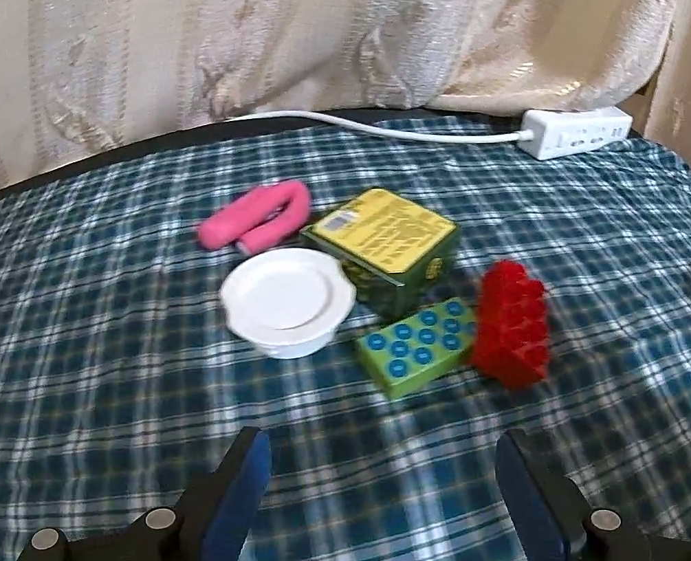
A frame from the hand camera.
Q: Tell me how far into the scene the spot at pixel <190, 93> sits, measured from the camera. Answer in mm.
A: 372 mm.
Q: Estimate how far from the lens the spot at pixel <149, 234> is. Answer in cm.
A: 27.9 cm.
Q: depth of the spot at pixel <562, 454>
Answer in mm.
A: 161 mm.
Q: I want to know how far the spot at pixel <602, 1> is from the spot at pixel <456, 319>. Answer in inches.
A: 14.6 in.
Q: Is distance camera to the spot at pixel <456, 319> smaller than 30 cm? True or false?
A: True.
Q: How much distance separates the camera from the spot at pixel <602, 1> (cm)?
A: 29.4 cm.
